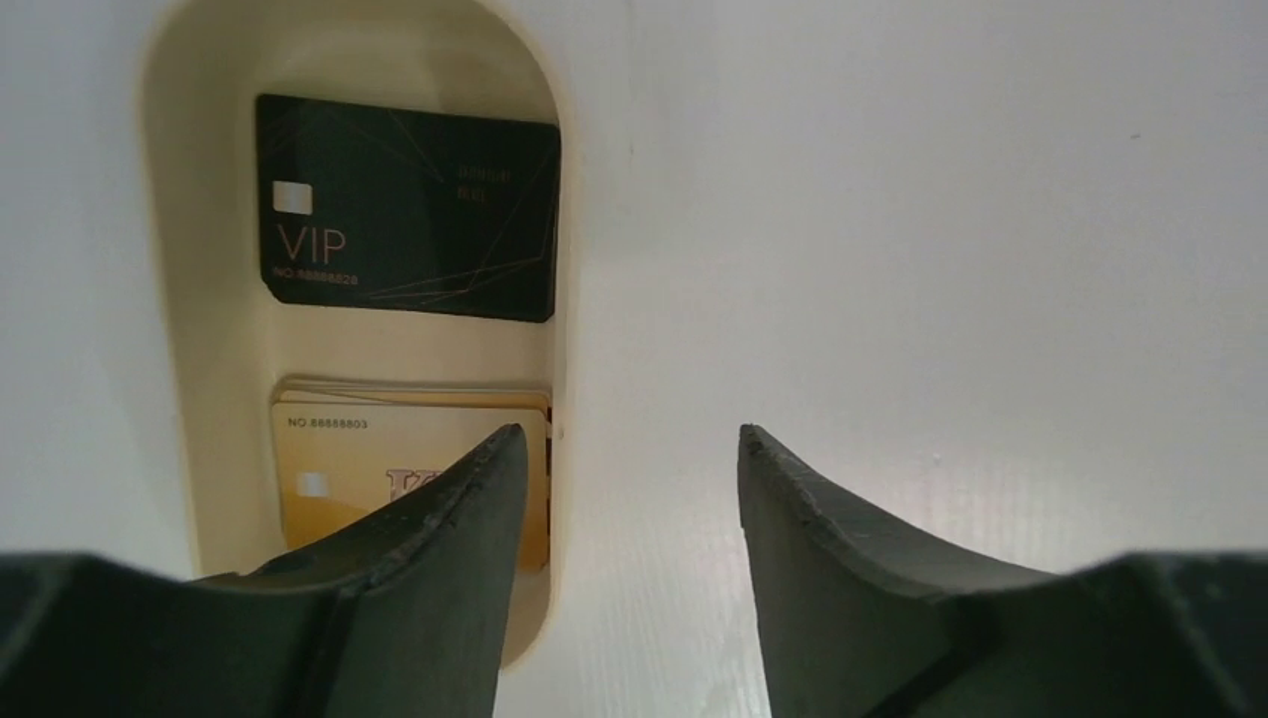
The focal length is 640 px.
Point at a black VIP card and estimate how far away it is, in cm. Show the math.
Location: (407, 195)
Edges: (259, 197), (555, 219)
Apparent span = √((555 − 259)² + (219 − 197)²) = 297 px
Real span ≈ 8.6 cm
Depth = focal length × real span / apparent span = 640 × 8.6 / 297 = 18.5 cm
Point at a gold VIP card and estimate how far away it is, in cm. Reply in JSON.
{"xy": [367, 437], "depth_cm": 20.7}
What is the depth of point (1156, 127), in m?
0.184
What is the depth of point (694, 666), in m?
0.234
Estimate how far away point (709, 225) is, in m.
0.192
